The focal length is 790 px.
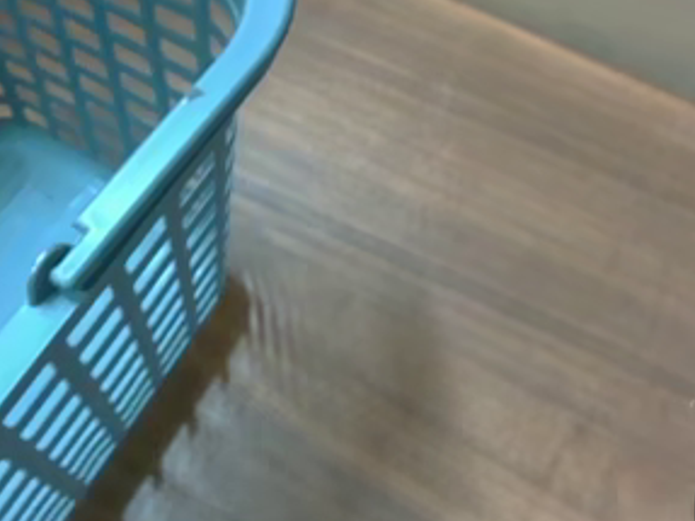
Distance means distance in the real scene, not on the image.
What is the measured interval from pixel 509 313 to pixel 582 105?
19.5cm

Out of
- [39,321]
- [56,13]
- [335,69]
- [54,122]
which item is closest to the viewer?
[39,321]

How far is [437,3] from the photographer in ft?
2.202

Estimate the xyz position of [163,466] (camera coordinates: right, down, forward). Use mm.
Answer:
(-114, 126, 489)

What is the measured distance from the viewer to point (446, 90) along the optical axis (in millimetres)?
629

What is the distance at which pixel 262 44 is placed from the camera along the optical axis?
277 millimetres

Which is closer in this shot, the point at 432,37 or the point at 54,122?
the point at 54,122

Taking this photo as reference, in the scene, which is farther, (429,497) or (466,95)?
(466,95)

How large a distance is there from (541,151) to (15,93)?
0.386 meters

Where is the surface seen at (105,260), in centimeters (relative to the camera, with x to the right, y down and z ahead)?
(-7.6, 0.0, 24.3)

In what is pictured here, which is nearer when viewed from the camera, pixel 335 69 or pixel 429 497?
pixel 429 497

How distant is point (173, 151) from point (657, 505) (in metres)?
0.387

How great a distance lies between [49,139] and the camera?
542 mm

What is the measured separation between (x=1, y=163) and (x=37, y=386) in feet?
0.996

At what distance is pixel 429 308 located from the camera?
544 millimetres

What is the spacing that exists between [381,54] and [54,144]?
27.2 cm

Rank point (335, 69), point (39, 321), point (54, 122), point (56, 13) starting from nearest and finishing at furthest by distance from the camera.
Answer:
point (39, 321) → point (56, 13) → point (54, 122) → point (335, 69)

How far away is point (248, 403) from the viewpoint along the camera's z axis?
509mm

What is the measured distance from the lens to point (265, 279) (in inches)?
21.56

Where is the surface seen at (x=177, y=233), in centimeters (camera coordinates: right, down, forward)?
(-7.5, -1.2, 34.5)

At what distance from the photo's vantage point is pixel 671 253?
0.571 metres

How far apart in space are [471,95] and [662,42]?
0.154 meters

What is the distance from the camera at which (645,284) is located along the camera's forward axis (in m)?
0.558
